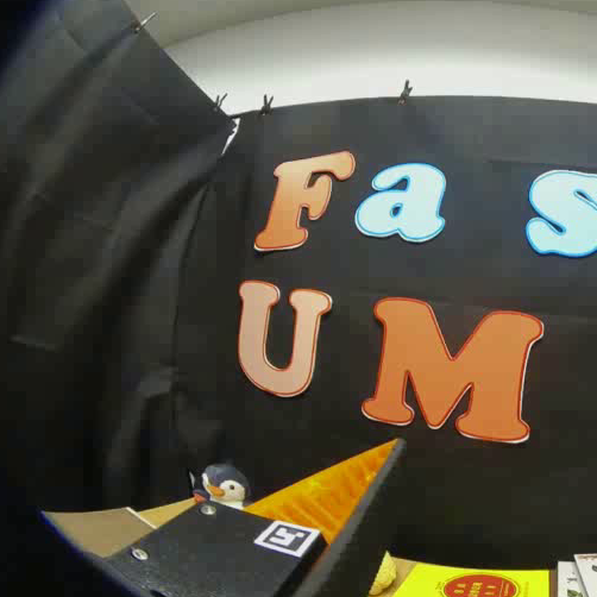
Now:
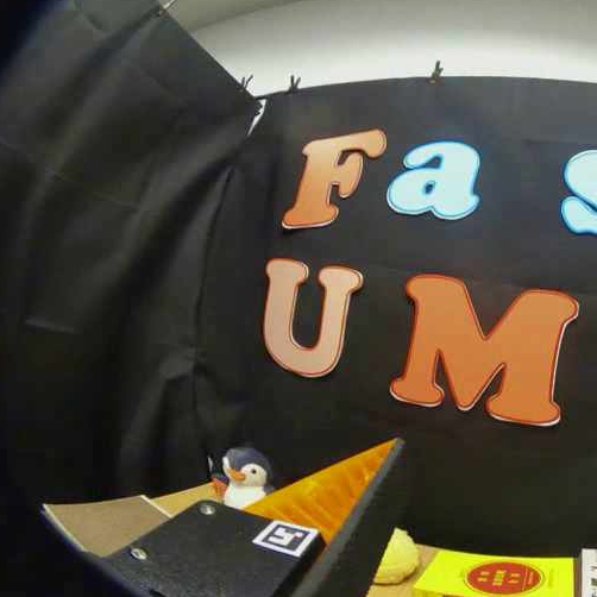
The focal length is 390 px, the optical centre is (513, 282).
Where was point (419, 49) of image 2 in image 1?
[389, 67]
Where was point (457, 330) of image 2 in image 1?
[425, 350]
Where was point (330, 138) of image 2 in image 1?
[300, 159]
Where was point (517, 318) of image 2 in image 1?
[484, 338]
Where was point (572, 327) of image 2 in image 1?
[538, 347]
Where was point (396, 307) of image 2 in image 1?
[366, 329]
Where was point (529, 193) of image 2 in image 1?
[494, 214]
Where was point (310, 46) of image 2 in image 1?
[284, 64]
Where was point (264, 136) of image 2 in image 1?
[238, 156]
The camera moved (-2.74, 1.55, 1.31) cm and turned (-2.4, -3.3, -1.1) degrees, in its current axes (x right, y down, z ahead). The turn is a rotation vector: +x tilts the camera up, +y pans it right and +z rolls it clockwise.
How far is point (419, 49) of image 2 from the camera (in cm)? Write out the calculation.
Match in image 1: (389, 67)
Lens distortion: too large to triangulate
Depth ≈ 147.1 cm
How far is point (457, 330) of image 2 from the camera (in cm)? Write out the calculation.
Match in image 1: (425, 350)
Lens distortion: too large to triangulate
Depth ≈ 82.7 cm
